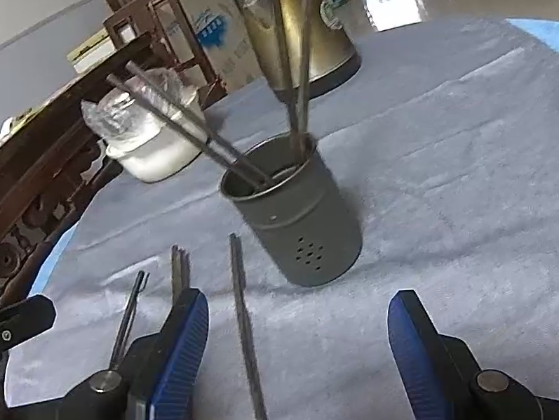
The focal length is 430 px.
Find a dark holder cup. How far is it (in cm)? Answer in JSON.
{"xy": [300, 219], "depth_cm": 30.1}
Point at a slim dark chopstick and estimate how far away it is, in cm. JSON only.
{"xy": [234, 241], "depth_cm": 43.1}
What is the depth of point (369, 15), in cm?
318.7
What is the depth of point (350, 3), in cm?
380.9
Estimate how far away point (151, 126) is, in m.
0.62
